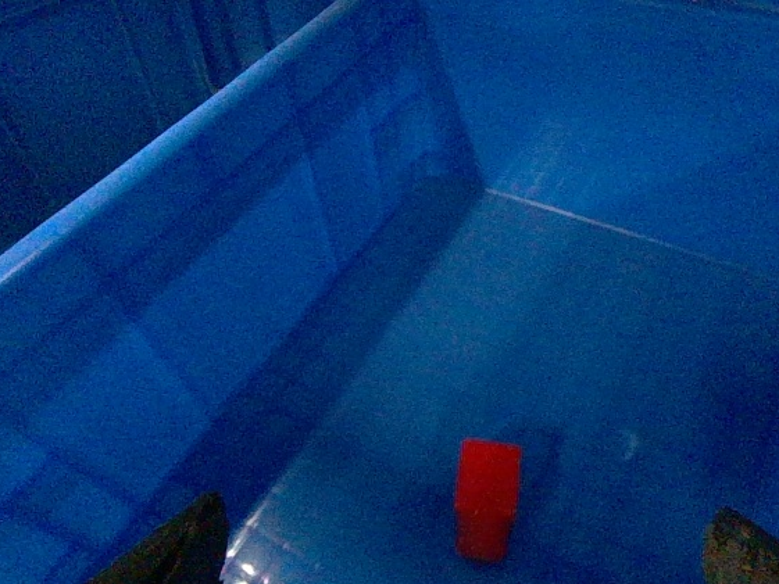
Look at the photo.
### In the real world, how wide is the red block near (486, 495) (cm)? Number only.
2.8

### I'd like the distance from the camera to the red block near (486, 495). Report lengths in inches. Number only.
9.7

